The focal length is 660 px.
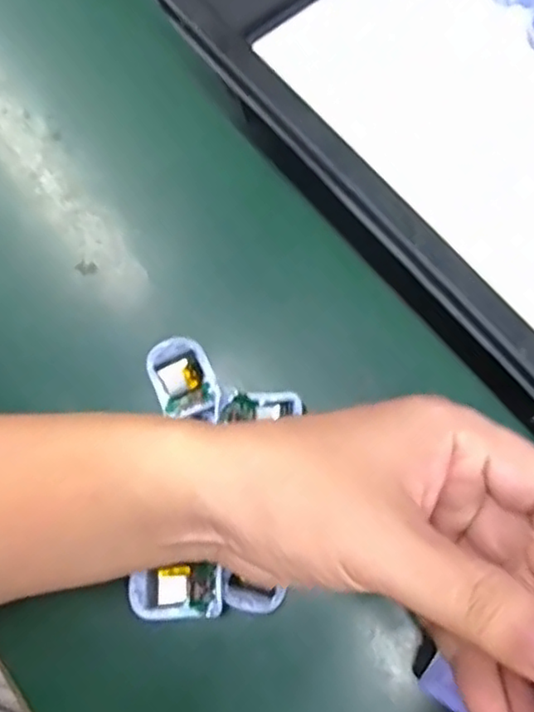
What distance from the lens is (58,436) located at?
26.8 centimetres

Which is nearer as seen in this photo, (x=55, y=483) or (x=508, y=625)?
(x=508, y=625)

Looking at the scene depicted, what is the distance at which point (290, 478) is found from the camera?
8.58 inches

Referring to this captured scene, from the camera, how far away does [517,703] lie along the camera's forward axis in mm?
205

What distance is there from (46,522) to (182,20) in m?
0.237

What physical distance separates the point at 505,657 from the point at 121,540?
14.3 cm

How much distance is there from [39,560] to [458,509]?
0.165m

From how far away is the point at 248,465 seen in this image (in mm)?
227

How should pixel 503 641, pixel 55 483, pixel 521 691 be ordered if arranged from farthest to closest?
1. pixel 55 483
2. pixel 521 691
3. pixel 503 641

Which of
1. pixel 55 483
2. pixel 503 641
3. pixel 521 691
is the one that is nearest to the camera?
pixel 503 641

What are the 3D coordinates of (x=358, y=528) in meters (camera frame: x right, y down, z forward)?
(0.028, 0.051, 0.197)

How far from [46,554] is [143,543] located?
45 mm

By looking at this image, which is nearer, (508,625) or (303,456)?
(508,625)

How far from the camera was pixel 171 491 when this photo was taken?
0.235 m

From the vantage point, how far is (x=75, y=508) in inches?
10.01

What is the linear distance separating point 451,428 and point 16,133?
32.1 centimetres

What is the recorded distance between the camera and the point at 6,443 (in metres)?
0.276

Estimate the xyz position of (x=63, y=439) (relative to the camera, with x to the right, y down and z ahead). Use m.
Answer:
(-0.078, 0.032, 0.266)

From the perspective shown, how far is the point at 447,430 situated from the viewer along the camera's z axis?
0.738ft

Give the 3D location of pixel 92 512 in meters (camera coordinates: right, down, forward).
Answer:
(-0.063, 0.057, 0.252)

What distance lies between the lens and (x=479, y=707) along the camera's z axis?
0.670 feet

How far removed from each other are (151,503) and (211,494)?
24 millimetres
